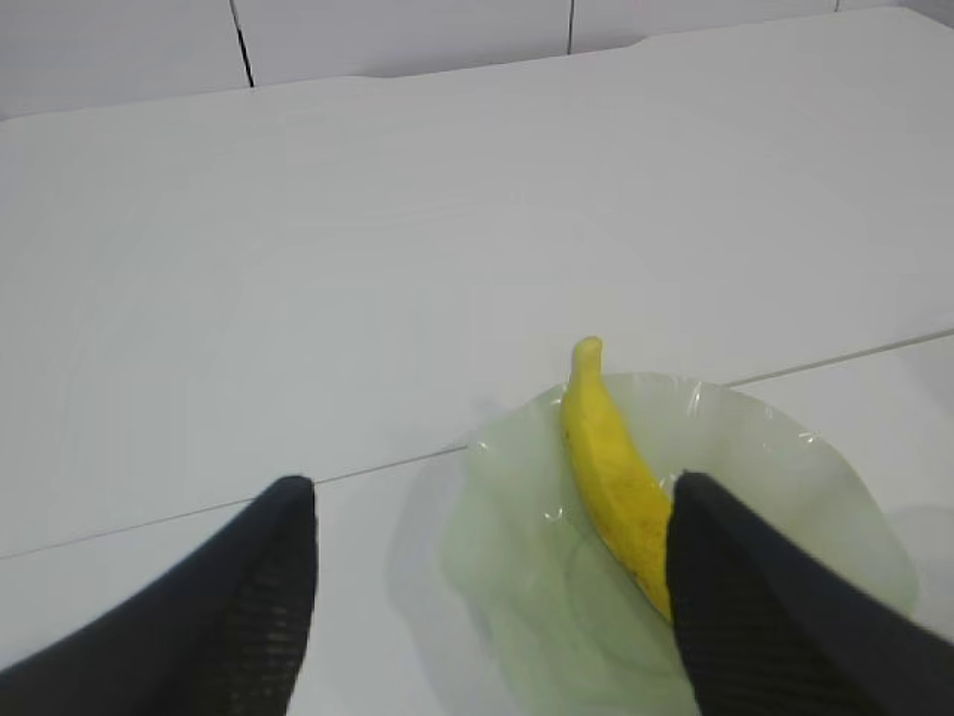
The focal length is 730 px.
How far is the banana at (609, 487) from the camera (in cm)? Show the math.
Physical span ≈ 4.0 cm
Opposite edges: (584, 499), (651, 469)
Apparent span = √((651 - 584)² + (499 - 469)²) = 73 px
Distance = focal length × physical span / apparent span = 730 × 4.0 / 73 = 40.0 cm
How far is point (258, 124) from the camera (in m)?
0.817
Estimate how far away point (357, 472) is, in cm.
45.7
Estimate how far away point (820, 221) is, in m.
0.654
